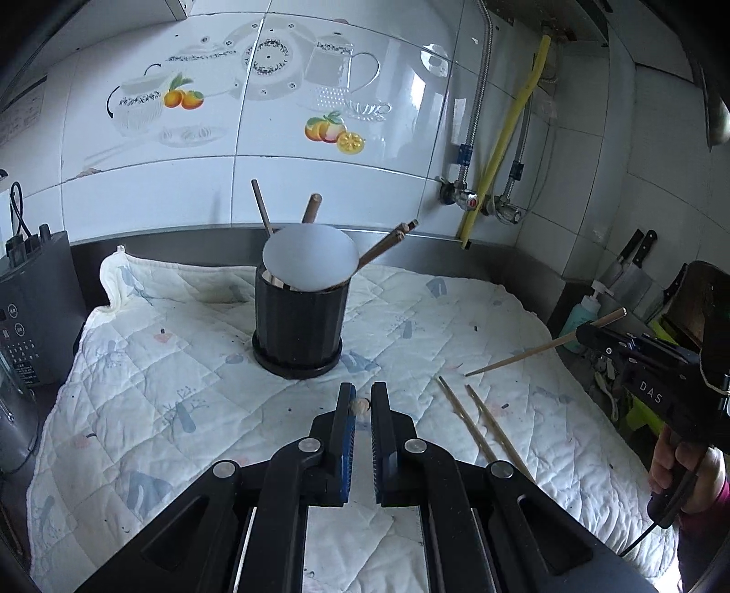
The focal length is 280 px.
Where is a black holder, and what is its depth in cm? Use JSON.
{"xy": [297, 342], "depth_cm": 29.4}
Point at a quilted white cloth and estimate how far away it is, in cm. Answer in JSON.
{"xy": [165, 392], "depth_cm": 24.2}
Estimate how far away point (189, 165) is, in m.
0.310
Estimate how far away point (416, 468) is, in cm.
7.3
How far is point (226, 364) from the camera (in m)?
0.302
